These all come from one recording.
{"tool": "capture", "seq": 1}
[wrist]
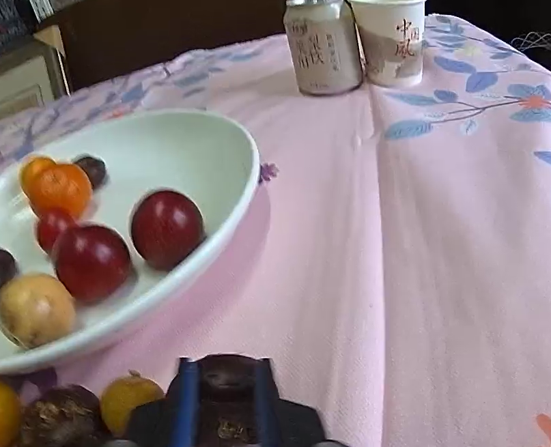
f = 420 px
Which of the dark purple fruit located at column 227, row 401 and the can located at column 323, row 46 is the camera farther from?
the can
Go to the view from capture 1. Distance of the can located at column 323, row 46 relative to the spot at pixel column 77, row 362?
approximately 30.8 centimeters
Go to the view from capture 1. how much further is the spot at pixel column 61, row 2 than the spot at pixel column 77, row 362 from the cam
approximately 84.0 centimeters
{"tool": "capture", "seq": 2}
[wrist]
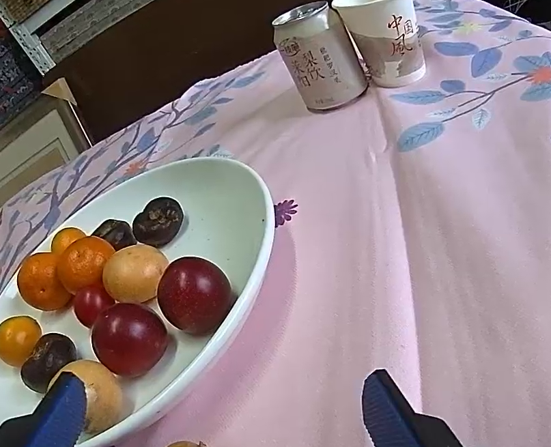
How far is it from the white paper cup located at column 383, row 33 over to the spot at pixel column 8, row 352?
approximately 37.1 centimeters
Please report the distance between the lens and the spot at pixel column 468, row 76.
approximately 29.9 centimeters
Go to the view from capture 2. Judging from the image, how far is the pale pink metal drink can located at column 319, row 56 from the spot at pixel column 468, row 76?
approximately 12.4 centimeters
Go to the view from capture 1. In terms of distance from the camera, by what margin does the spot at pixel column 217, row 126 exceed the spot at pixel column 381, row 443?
approximately 16.2 centimeters
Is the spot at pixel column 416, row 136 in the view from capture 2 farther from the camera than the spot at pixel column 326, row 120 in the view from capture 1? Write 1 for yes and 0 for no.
0
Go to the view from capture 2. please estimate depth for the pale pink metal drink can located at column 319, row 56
approximately 33.3 centimeters
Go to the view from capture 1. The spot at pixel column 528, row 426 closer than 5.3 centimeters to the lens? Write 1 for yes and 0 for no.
0
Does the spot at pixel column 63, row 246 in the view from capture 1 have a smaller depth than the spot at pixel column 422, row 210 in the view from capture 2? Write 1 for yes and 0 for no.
1
